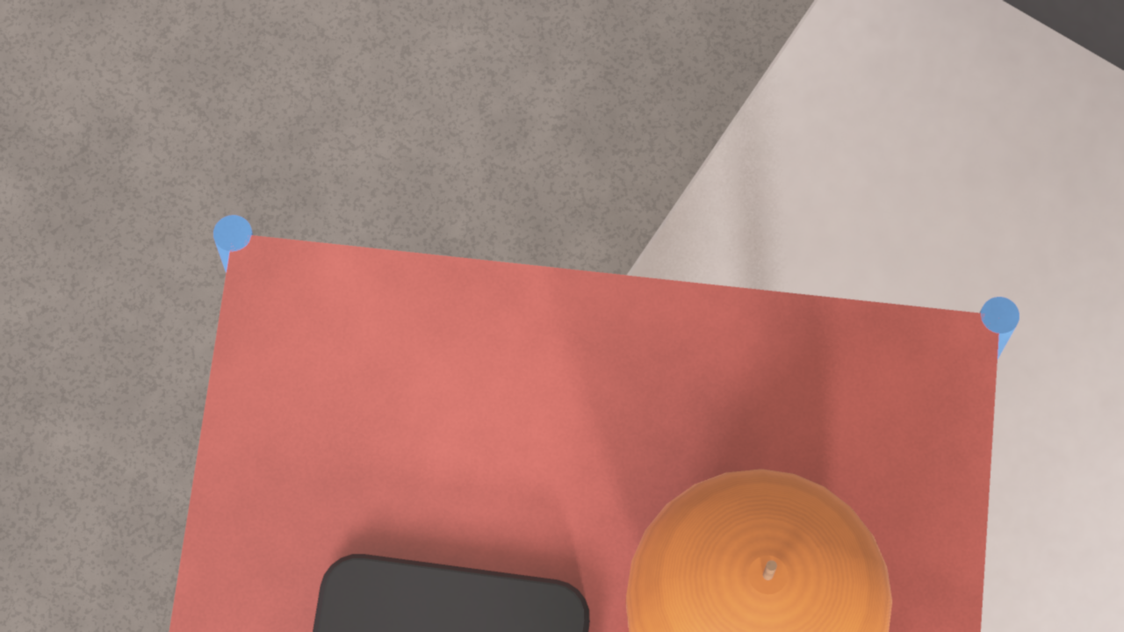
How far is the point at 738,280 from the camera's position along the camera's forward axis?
138.3 cm

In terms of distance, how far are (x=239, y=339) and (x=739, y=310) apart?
135 millimetres

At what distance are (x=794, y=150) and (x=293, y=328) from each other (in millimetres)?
736

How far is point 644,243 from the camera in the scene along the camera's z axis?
2381 millimetres

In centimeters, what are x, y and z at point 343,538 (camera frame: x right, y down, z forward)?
(-5.7, 5.8, 68.6)

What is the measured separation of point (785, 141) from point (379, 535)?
0.76 meters

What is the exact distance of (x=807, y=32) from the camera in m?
1.43

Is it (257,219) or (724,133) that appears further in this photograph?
(257,219)

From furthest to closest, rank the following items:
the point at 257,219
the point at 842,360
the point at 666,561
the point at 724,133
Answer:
the point at 257,219
the point at 724,133
the point at 842,360
the point at 666,561

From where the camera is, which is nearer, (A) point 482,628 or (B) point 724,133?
(A) point 482,628

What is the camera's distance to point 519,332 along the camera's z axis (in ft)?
2.31

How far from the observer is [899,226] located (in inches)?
54.87

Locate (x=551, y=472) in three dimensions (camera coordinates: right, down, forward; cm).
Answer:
(-0.3, 4.1, 69.2)

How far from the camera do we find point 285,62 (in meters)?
2.43

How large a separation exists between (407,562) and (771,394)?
108 millimetres

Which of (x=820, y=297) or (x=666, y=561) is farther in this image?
(x=820, y=297)

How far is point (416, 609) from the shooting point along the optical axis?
0.67 m

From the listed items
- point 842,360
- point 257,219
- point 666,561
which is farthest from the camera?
point 257,219

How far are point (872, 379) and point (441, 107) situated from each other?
1744mm

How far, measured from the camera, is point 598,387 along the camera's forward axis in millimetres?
699

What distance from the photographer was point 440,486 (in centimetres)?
69.1

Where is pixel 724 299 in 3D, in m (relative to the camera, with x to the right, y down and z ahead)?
(0.044, -0.004, 0.707)

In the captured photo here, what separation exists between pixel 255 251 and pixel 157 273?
5.517ft
